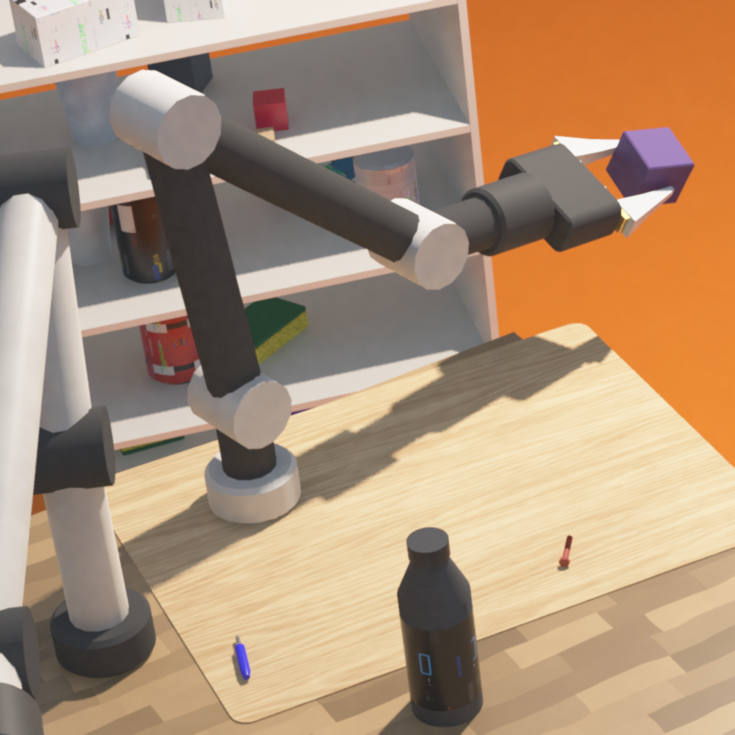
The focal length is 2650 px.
**Question:** Which is farther from the spot the photo was taken from, the bottle near (439, 633) or the surface at (493, 249)? Format: JSON
**Answer:** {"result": "surface at (493, 249)"}

**Question:** Tell me how far into the scene the bolt near (566, 552) sits, measured from the camera. In meters, please. Format: JSON
**Answer:** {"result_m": 2.05}

**Question:** What's the depth of the plug near (242, 659) in this frame in meters? Format: JSON
**Answer:** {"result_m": 1.98}

**Question:** Is the camera more than 6 m away from the surface at (221, 71)? Format: JSON
**Answer:** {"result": false}

**Question:** What's nearer the camera in this picture, the surface at (367, 371) or the surface at (138, 639)? Format: JSON
**Answer:** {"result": "surface at (138, 639)"}

**Question:** Estimate the distance that separates the surface at (727, 315) and the surface at (367, 371). In meters, please. Format: JSON
**Answer:** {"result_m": 0.86}

**Question:** Is the surface at (734, 81) located more distant from the camera compared to the block near (649, 163)? Format: JSON
**Answer:** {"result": true}

**Question:** Of the surface at (727, 315) and the surface at (314, 192), which is a longer way from the camera? Format: JSON
**Answer:** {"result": "surface at (727, 315)"}

